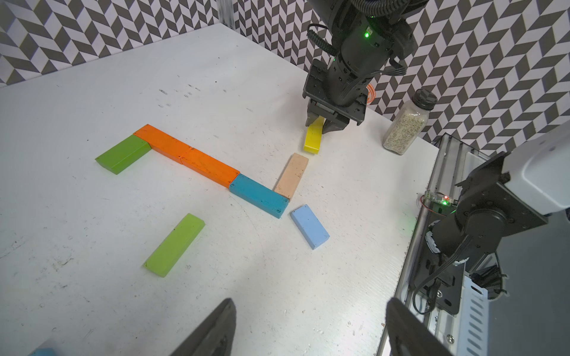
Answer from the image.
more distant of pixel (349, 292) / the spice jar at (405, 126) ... spice jar at (405, 126)
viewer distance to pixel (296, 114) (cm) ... 44.2
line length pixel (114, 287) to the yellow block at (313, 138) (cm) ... 34.7
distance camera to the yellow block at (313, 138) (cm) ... 38.7
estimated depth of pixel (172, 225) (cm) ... 27.0
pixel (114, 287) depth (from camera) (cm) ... 22.3
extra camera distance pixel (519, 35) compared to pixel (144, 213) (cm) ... 8.0
